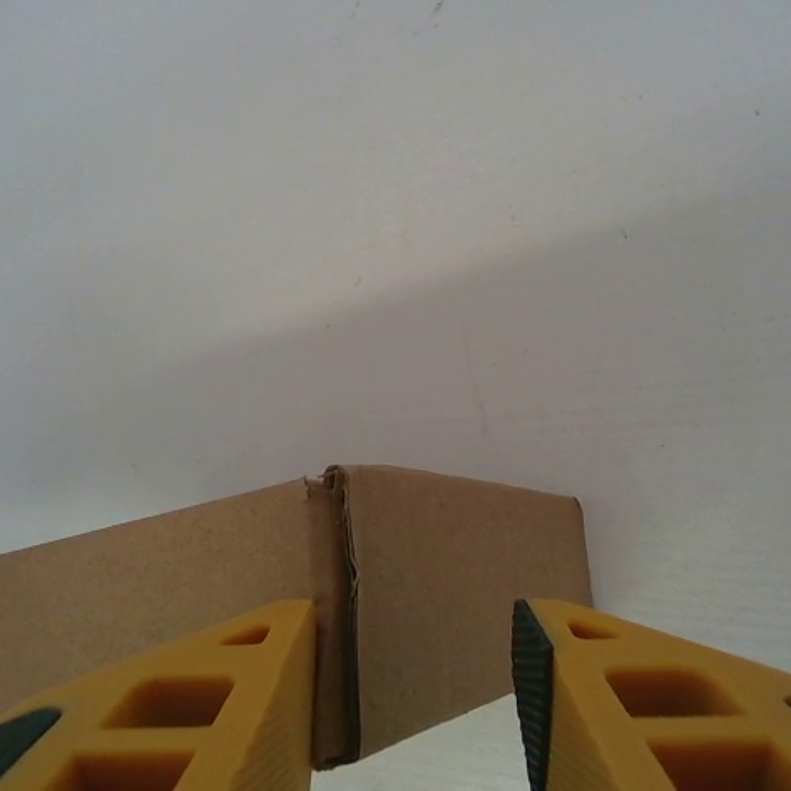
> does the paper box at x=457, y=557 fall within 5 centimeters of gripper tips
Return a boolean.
true
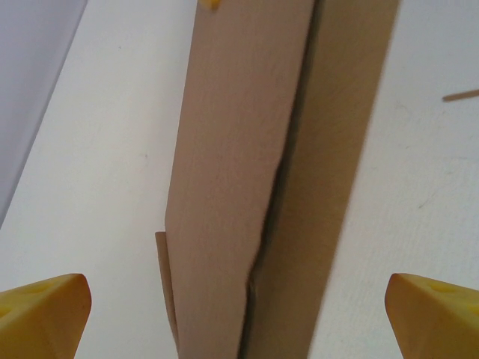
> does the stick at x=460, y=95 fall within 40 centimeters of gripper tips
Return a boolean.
true
